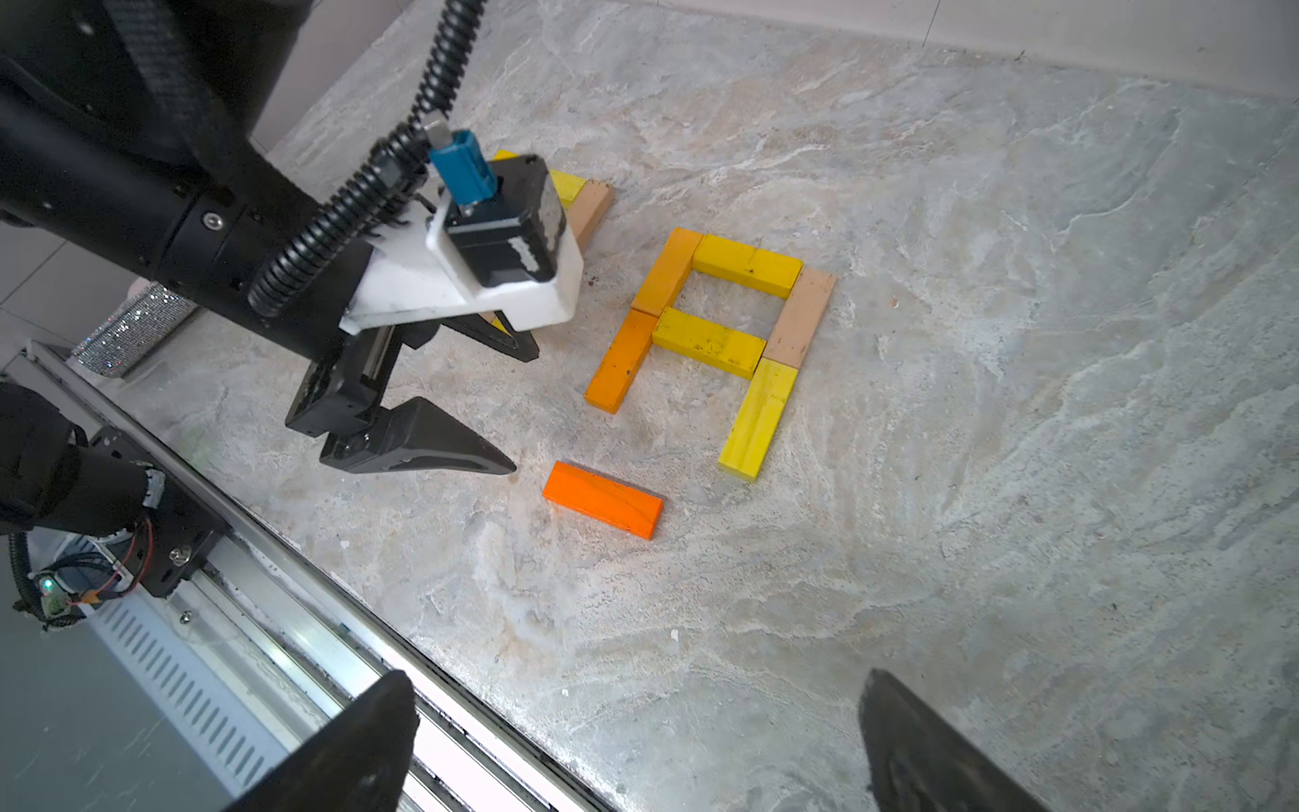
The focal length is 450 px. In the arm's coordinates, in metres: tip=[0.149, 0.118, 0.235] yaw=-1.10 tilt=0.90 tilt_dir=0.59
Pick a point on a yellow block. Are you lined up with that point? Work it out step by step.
Yellow block: pixel (687, 333)
Going straight down, the gripper lands at: (683, 666)
Offset right in the image ≈ 0.014 m
Offset up in the image ≈ 0.232 m
Image right, in the arm's axes = (cos(yaw), sin(yaw)) = (cos(-1.10), sin(-1.10)) = (0.454, -0.891)
Image up, in the arm's axes = (-sin(yaw), cos(yaw)) = (0.891, 0.454)
Move = offset right × image right + offset up × image up = 0.014 × (0.454, -0.891) + 0.232 × (0.891, 0.454) = (0.213, 0.093) m
New position = tip + move = (0.149, 0.118) + (0.213, 0.093) = (0.362, 0.211) m
Length of the move = √(0.213² + 0.093²) = 0.232 m
Lined up (within 0.02 m)? 0.232 ≥ 0.02, so no
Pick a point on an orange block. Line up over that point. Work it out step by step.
Orange block: pixel (579, 488)
Going straight down, the gripper lands at: (683, 666)
Offset right in the image ≈ -0.074 m
Offset up in the image ≈ 0.113 m
Image right, in the arm's axes = (cos(yaw), sin(yaw)) = (cos(-1.10), sin(-1.10)) = (0.454, -0.891)
Image up, in the arm's axes = (-sin(yaw), cos(yaw)) = (0.891, 0.454)
Move = offset right × image right + offset up × image up = -0.074 × (0.454, -0.891) + 0.113 × (0.891, 0.454) = (0.067, 0.117) m
New position = tip + move = (0.149, 0.118) + (0.067, 0.117) = (0.216, 0.235) m
Length of the move = √(0.067² + 0.117²) = 0.135 m
Lined up already (within 0.02 m)? 0.135 ≥ 0.02, so no
